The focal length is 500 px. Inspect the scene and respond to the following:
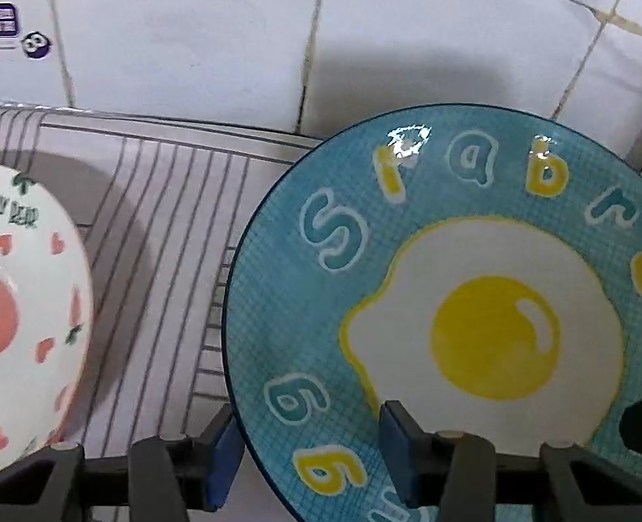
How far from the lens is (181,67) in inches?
9.96

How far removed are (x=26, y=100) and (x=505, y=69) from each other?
11.09 inches

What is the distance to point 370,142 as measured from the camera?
197 mm

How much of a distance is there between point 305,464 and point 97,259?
16.5cm

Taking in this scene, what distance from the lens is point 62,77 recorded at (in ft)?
0.829

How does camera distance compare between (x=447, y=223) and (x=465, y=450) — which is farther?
(x=447, y=223)

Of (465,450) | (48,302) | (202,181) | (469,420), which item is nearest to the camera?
(465,450)

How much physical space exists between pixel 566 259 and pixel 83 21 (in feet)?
0.860

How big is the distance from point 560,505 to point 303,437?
0.098 m

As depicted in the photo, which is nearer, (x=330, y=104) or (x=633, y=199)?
(x=633, y=199)

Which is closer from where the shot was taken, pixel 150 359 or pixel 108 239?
pixel 150 359

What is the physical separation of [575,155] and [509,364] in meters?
0.091

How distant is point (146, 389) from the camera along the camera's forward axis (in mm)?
211

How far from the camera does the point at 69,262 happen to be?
0.632 ft

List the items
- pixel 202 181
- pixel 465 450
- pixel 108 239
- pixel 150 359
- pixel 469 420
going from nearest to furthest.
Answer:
1. pixel 465 450
2. pixel 469 420
3. pixel 150 359
4. pixel 108 239
5. pixel 202 181

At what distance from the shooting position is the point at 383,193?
0.196 meters

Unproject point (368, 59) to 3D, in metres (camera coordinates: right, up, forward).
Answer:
(0.025, 0.106, 0.247)

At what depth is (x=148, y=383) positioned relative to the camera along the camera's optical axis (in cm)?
21.2

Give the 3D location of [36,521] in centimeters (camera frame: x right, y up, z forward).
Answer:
(-4.3, -3.8, 5.9)

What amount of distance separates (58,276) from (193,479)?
0.139 metres

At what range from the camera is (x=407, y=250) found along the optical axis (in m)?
0.193

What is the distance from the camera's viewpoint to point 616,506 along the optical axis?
0.204 feet

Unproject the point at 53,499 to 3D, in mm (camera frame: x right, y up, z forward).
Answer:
(-43, -38, 66)
